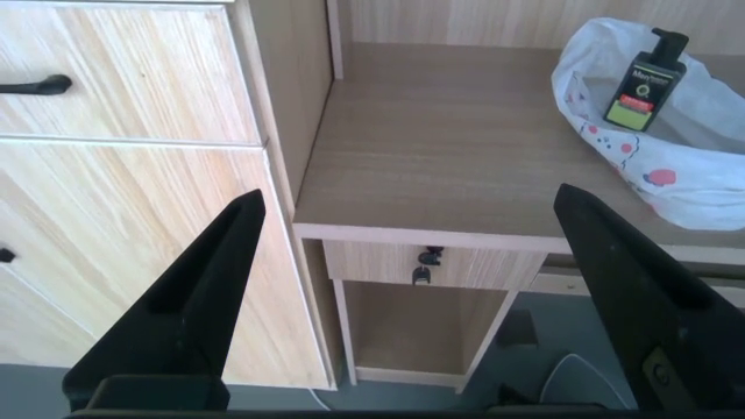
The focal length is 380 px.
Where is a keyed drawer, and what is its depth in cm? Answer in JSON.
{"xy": [370, 262], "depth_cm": 52.3}
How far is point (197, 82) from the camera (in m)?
0.32
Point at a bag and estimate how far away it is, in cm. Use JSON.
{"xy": [679, 162], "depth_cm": 41.5}
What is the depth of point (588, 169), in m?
0.52
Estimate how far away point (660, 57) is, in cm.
49.7
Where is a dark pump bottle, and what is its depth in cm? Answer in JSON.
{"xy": [655, 73], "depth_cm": 50.5}
